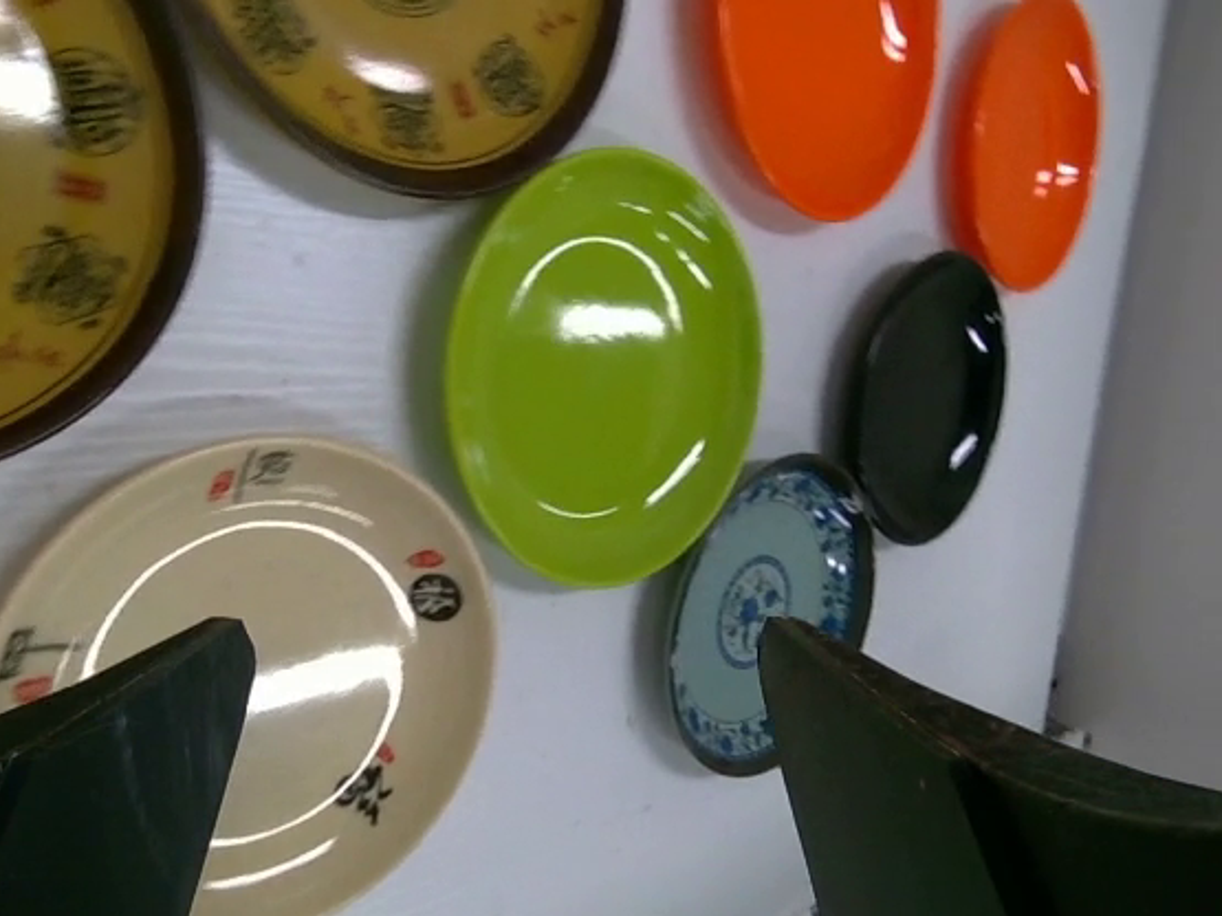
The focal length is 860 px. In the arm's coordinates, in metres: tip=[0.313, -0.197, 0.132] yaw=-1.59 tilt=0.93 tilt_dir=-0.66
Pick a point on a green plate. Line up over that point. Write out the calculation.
Green plate: pixel (604, 373)
Where the gripper would land: (242, 536)
Gap right in the picture ≈ 0.135 m
Gap up in the picture ≈ 0.045 m
Picture right, in the arm's axes = (cos(yaw), sin(yaw)) = (cos(-1.59), sin(-1.59)) = (-0.019, -1.000)
Picture up, in the arm's axes = (-sin(yaw), cos(yaw)) = (1.000, -0.019)
Move = gap right × picture right + gap up × picture up = 0.135 × (-0.019, -1.000) + 0.045 × (1.000, -0.019) = (0.042, -0.136) m
New position = tip + move = (0.313, -0.197) + (0.042, -0.136) = (0.355, -0.333) m
Length of the move = √(0.042² + (-0.136)²) = 0.142 m
Already lined up (within 0.02 m)? 0.142 ≥ 0.02, so no
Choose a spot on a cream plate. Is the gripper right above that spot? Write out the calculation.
Cream plate: pixel (355, 582)
Where the gripper would land: (242, 536)
Gap right in the picture ≈ 0.035 m
Gap up in the picture ≈ -0.018 m
Picture right, in the arm's axes = (cos(yaw), sin(yaw)) = (cos(-1.59), sin(-1.59)) = (-0.019, -1.000)
Picture up, in the arm's axes = (-sin(yaw), cos(yaw)) = (1.000, -0.019)
Move = gap right × picture right + gap up × picture up = 0.035 × (-0.019, -1.000) + (-0.018) × (1.000, -0.019) = (-0.019, -0.035) m
New position = tip + move = (0.313, -0.197) + (-0.019, -0.035) = (0.294, -0.232) m
Length of the move = √((-0.019)² + (-0.035)²) = 0.040 m
Lined up (within 0.02 m)? 0.040 ≥ 0.02, so no
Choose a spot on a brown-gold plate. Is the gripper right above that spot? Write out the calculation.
Brown-gold plate: pixel (16, 164)
Where the gripper would land: (242, 536)
Gap right in the picture ≈ -0.048 m
Gap up in the picture ≈ 0.092 m
Picture right, in the arm's axes = (cos(yaw), sin(yaw)) = (cos(-1.59), sin(-1.59)) = (-0.019, -1.000)
Picture up, in the arm's axes = (-sin(yaw), cos(yaw)) = (1.000, -0.019)
Move = gap right × picture right + gap up × picture up = -0.048 × (-0.019, -1.000) + 0.092 × (1.000, -0.019) = (0.093, 0.046) m
New position = tip + move = (0.313, -0.197) + (0.093, 0.046) = (0.406, -0.151) m
Length of the move = √(0.093² + 0.046²) = 0.104 m
Lined up (within 0.02 m)? 0.104 ≥ 0.02, so no
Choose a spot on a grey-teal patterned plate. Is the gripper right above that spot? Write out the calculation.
Grey-teal patterned plate: pixel (784, 551)
Where the gripper would land: (242, 536)
Gap right in the picture ≈ 0.255 m
Gap up in the picture ≈ -0.038 m
Picture right, in the arm's axes = (cos(yaw), sin(yaw)) = (cos(-1.59), sin(-1.59)) = (-0.019, -1.000)
Picture up, in the arm's axes = (-sin(yaw), cos(yaw)) = (1.000, -0.019)
Move = gap right × picture right + gap up × picture up = 0.255 × (-0.019, -1.000) + (-0.038) × (1.000, -0.019) = (-0.043, -0.254) m
New position = tip + move = (0.313, -0.197) + (-0.043, -0.254) = (0.270, -0.451) m
Length of the move = √((-0.043)² + (-0.254)²) = 0.258 m
Lined up (within 0.02 m)? 0.258 ≥ 0.02, so no
